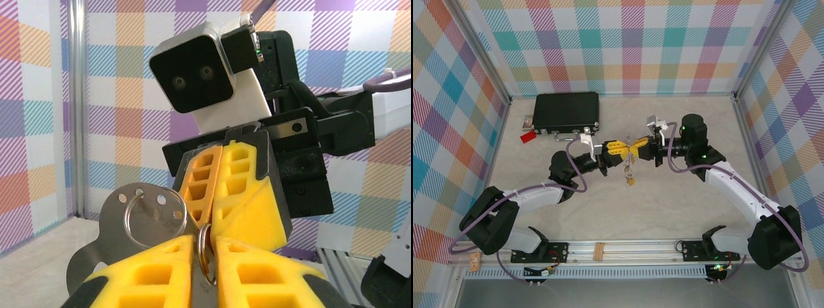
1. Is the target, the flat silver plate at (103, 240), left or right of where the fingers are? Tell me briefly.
Should be left.
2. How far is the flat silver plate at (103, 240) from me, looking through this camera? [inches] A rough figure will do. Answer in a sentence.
It's 4 in away.
